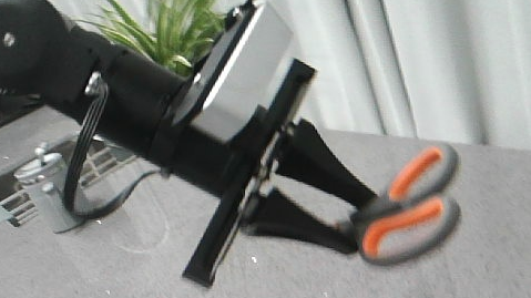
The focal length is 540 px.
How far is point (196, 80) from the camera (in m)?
0.293
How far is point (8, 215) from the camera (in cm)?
119.4
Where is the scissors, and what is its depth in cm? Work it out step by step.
Pixel: (412, 201)
Opposite edges: (363, 258), (452, 177)
Apparent size = sqrt((452 - 363)**2 + (258 - 177)**2) = 120 px
Actual size ~ 7.1 cm
Depth = focal length * actual size / apparent size = 540 * 7.1 / 120 = 31.9 cm
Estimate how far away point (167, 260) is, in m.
0.801
